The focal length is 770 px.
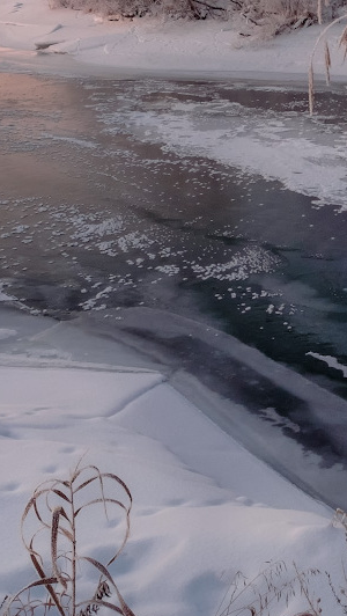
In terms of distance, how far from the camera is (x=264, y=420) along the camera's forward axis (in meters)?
5.50

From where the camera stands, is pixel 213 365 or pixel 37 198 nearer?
pixel 213 365

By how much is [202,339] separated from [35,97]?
11.9m

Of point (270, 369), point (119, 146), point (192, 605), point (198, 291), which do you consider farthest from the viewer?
point (119, 146)

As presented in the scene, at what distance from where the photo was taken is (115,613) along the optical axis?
120 inches

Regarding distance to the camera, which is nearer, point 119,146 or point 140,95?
point 119,146

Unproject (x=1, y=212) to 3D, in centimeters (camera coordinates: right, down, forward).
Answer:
(-219, -123, 970)

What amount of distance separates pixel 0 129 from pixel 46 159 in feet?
8.14

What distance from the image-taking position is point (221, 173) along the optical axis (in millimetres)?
11247

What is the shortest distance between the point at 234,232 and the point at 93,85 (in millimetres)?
10855

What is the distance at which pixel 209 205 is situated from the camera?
9.91 meters

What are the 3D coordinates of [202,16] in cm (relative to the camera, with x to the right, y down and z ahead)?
(99, -979, 2524)

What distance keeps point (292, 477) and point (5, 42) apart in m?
24.7

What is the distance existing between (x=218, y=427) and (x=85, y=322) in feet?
6.42

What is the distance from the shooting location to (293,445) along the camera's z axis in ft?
17.2

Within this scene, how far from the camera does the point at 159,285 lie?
7631mm

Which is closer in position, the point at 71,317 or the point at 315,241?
the point at 71,317

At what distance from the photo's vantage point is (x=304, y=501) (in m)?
4.56

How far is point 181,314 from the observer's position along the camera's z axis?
23.1ft

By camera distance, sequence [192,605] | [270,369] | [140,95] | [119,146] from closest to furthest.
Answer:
1. [192,605]
2. [270,369]
3. [119,146]
4. [140,95]

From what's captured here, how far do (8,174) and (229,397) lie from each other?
22.3ft

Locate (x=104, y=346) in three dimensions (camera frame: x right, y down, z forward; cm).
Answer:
(-57, 30, 642)

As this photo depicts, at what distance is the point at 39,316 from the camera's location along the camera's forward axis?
6942 millimetres
